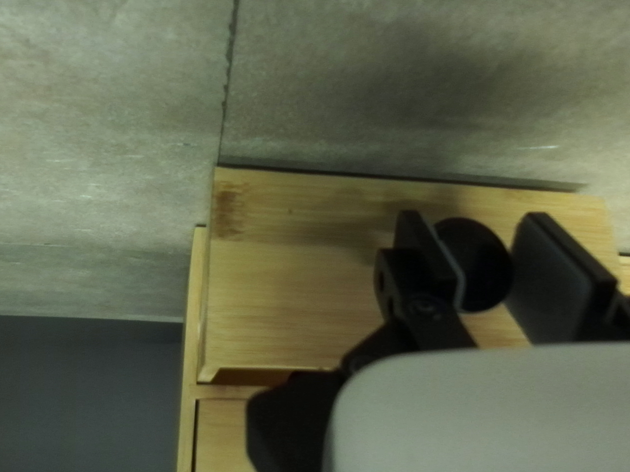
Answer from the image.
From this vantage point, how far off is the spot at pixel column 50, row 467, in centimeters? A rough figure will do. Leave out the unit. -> 56
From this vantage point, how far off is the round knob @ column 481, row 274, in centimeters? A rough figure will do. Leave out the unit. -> 16
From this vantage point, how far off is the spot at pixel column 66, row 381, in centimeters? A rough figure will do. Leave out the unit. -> 57
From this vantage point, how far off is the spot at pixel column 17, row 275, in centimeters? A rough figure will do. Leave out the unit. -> 37
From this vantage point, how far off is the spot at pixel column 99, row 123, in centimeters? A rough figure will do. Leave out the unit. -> 16
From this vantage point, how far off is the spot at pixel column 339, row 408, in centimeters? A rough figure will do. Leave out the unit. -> 8
